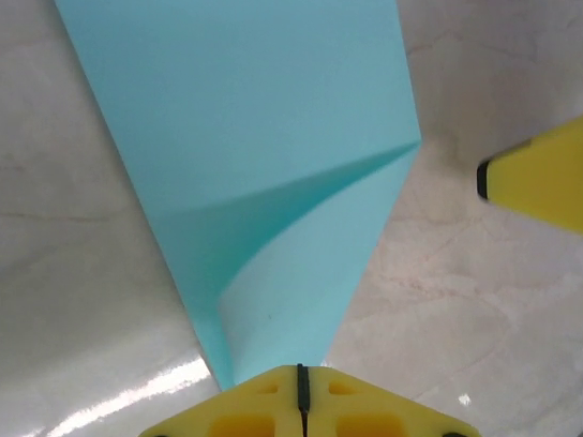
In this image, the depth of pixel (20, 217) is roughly 114 mm.
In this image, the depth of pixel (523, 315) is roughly 221 mm.
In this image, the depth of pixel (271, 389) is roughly 79 mm.
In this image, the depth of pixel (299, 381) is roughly 80 mm.
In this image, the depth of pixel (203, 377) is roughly 140 mm.
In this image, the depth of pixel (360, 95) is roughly 161 mm.
